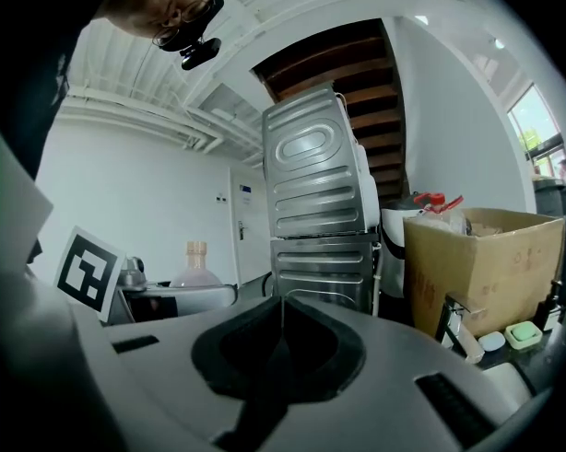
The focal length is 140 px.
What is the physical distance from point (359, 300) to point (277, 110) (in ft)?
3.584

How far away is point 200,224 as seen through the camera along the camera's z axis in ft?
5.832

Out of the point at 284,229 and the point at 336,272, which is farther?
the point at 284,229

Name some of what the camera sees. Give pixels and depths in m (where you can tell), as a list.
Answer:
- bottle (196, 268): 0.153 m
- tap (456, 327)
- cardboard box (479, 259)
- green soap dish (523, 334)

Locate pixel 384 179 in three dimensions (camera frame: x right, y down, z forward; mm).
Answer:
(1402, -637, 1619)

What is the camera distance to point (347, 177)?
0.534m

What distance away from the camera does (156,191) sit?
4.316ft

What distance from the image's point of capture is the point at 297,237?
0.682 meters

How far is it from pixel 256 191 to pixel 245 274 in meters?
1.603

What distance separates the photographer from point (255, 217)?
8.669 ft

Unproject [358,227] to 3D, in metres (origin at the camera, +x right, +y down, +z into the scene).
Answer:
(0.302, 0.007, 0.521)

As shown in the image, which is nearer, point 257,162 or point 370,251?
point 370,251

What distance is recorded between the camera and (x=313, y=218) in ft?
2.026

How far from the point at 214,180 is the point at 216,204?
0.385 meters

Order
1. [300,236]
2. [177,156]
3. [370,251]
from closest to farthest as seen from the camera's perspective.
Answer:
[370,251], [300,236], [177,156]

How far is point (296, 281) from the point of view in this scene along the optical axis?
0.668 metres

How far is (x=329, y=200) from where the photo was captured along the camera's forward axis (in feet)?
1.896

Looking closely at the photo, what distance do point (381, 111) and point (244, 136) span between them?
1.729 metres
